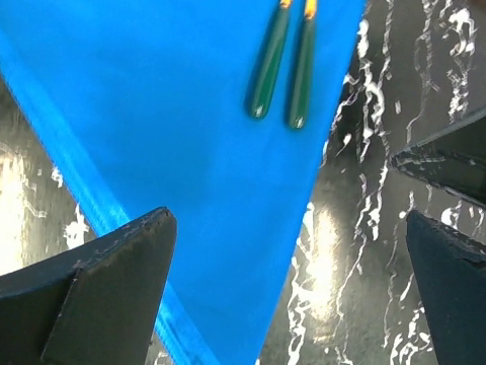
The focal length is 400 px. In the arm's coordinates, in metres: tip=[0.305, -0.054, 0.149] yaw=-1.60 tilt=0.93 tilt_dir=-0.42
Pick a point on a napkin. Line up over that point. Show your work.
Napkin: pixel (122, 29)
Spot straight below the gripper: (203, 190)
Offset right in the picture ≈ -0.051 m
Offset up in the picture ≈ 0.101 m
Picture right, in the arm's axes = (cos(yaw), sin(yaw)) = (cos(-1.60), sin(-1.60)) = (-0.029, -1.000)
Picture up, in the arm's axes = (-sin(yaw), cos(yaw)) = (1.000, -0.029)
Move = offset right × picture right + offset up × picture up = -0.051 × (-0.029, -1.000) + 0.101 × (1.000, -0.029) = (0.102, 0.048) m
Target = tip + move = (0.305, -0.054) + (0.102, 0.048) = (0.407, -0.006) m
Distance to move = √(0.102² + 0.048²) = 0.113 m
Lined up before the move (within 0.02 m)? 0.113 ≥ 0.02, so no
